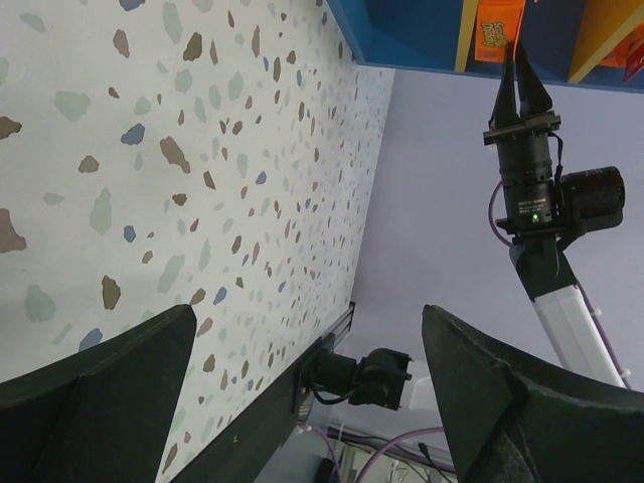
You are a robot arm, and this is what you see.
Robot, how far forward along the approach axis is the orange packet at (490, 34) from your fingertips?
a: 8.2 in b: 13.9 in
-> b: 13.9 in
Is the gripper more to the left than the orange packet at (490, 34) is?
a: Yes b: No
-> a: Yes
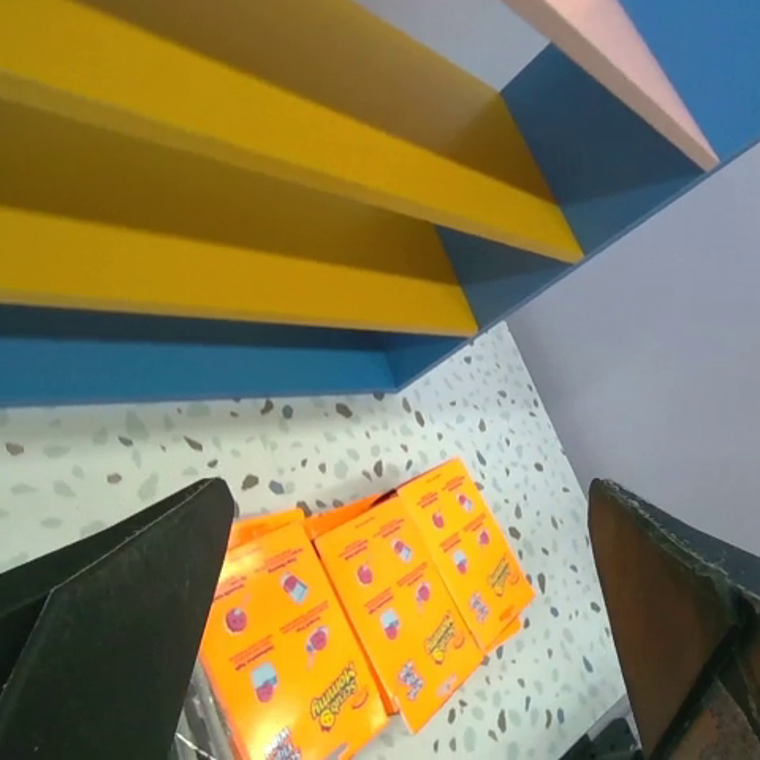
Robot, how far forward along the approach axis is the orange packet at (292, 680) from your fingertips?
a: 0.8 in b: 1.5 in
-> b: 1.5 in
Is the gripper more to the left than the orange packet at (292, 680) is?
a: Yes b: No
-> b: No
